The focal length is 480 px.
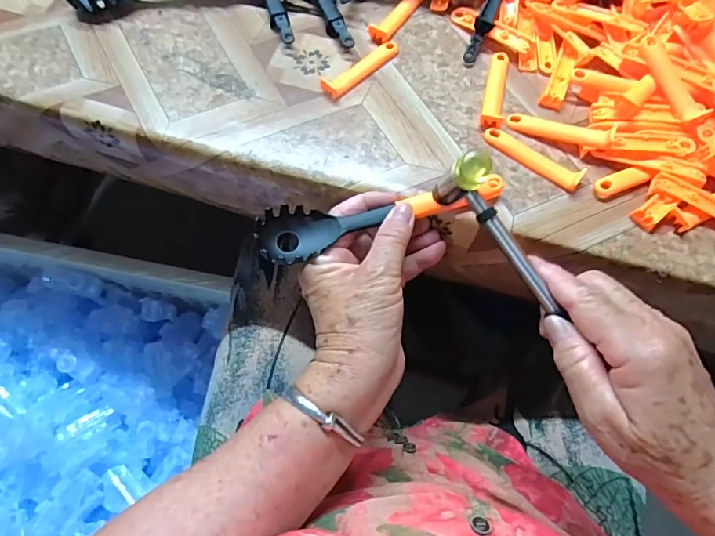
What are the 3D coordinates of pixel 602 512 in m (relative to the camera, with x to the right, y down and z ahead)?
(0.201, 0.200, 0.391)

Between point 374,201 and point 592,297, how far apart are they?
14.8 centimetres

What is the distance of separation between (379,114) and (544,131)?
124 mm

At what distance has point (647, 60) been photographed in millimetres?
360

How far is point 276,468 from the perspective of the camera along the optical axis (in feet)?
0.83

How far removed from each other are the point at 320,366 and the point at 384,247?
3.27 inches

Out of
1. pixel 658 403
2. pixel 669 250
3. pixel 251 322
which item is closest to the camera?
pixel 658 403

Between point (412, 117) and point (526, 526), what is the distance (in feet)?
0.94

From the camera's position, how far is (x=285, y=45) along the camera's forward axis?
0.39 metres

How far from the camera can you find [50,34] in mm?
384

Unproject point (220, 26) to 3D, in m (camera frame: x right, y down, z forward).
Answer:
(-0.113, -0.200, 0.394)

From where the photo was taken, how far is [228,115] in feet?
1.18

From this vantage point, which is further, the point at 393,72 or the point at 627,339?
the point at 393,72

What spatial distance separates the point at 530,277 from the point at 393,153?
0.446ft

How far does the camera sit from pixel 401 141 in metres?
0.35

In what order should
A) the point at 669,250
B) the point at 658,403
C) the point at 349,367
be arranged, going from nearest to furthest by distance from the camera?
the point at 658,403 < the point at 349,367 < the point at 669,250

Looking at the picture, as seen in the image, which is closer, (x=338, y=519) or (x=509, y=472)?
(x=338, y=519)

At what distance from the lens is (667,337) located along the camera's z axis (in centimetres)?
23.4

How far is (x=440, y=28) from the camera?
1.321ft

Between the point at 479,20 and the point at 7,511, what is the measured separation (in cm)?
65.9

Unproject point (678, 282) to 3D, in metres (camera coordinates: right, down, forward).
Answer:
(0.215, 0.010, 0.320)

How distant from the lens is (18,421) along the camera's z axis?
0.52 m

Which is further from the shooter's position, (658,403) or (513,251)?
(513,251)
